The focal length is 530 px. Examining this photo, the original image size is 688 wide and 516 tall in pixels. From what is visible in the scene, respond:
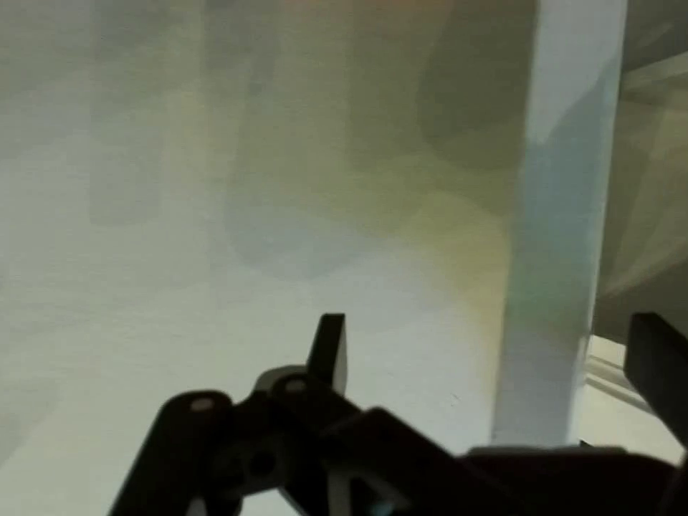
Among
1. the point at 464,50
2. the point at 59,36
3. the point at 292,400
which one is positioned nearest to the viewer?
the point at 292,400

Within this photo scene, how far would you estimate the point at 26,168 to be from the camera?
49.2 centimetres

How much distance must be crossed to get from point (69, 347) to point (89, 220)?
0.12 m

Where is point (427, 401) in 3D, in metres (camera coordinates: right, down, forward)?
(0.101, 0.173, 0.625)

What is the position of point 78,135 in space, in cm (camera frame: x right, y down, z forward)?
(-24.0, -11.1, 50.3)

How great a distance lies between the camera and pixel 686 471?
0.246ft

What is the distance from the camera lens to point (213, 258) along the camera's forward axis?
0.54 m

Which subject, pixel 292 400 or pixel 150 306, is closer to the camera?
pixel 292 400

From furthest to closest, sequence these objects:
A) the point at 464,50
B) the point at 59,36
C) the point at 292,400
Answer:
1. the point at 464,50
2. the point at 59,36
3. the point at 292,400

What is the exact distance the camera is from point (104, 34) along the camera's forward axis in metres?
0.50

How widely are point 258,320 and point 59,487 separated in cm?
23.8

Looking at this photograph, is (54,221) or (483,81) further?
(483,81)

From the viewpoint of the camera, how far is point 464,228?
2.019ft

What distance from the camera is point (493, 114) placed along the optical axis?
612 mm

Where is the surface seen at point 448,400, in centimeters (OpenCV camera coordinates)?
(12.7, 17.5, 63.2)

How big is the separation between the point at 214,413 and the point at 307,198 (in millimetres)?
469

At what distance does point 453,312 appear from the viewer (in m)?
0.62

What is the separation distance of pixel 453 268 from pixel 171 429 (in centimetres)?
54.0

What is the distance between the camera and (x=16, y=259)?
49.7cm

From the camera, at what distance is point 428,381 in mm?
623

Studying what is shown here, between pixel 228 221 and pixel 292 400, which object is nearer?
pixel 292 400

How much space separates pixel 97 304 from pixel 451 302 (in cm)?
37.4

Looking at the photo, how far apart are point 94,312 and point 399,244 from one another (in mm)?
315
